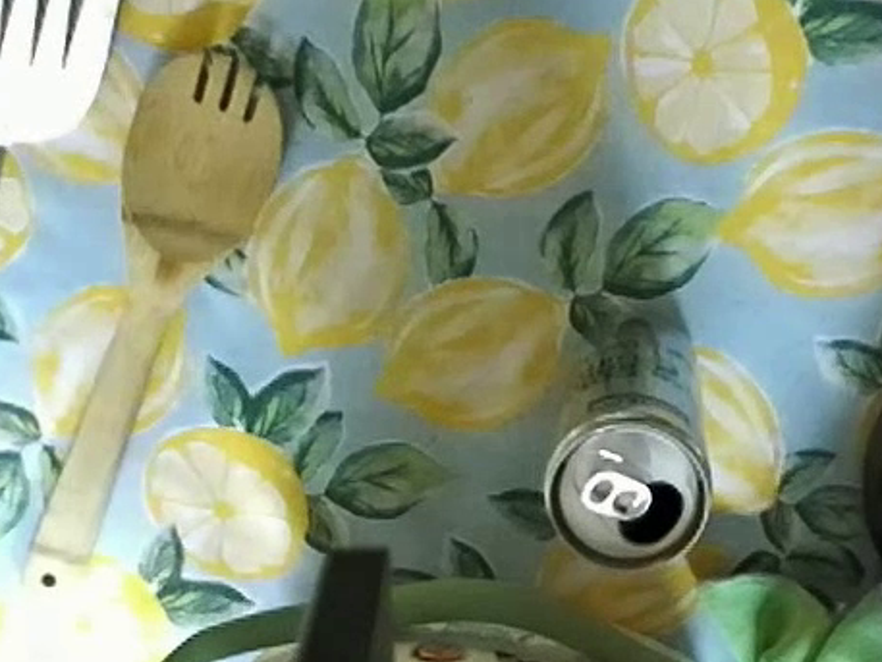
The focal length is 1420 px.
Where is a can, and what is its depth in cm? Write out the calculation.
Pixel: (628, 471)
Endpoints: (566, 426), (702, 446)
Size in pixels = √((702 - 566)² + (446 - 426)²) = 137 px
Physical size ≈ 4.5 cm
Depth = focal length · physical size / size in pixels = 1420 · 4.5 / 137 = 46.6 cm
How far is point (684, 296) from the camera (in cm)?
59.4
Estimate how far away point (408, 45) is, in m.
0.58
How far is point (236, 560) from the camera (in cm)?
65.8
